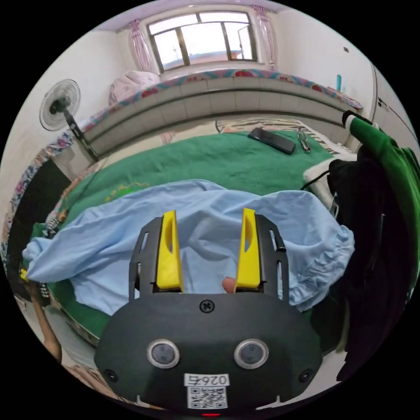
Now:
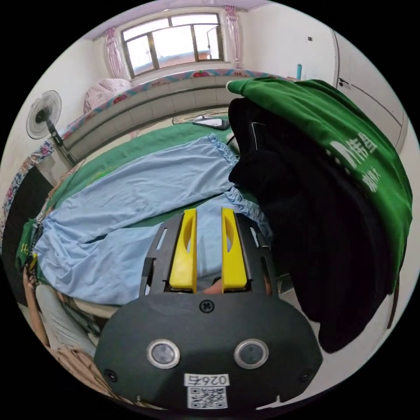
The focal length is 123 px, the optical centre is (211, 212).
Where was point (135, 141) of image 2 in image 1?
[169, 147]
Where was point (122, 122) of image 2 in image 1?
[151, 119]
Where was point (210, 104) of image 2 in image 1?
[251, 109]
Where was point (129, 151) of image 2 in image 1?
[164, 163]
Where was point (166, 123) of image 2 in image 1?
[208, 128]
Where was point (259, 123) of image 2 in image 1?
[386, 216]
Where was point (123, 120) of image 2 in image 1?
[152, 117]
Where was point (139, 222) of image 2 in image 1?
hidden
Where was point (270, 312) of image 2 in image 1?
on the gripper
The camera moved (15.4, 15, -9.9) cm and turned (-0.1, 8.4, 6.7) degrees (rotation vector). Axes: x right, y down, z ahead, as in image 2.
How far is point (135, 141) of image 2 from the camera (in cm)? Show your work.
Match in image 1: (169, 147)
Lens distortion: too large to triangulate
Depth by eye ≈ 56.2 cm
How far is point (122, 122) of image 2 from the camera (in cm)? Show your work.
Match in image 1: (151, 119)
Lens distortion: too large to triangulate
Depth by eye ≈ 94.6 cm
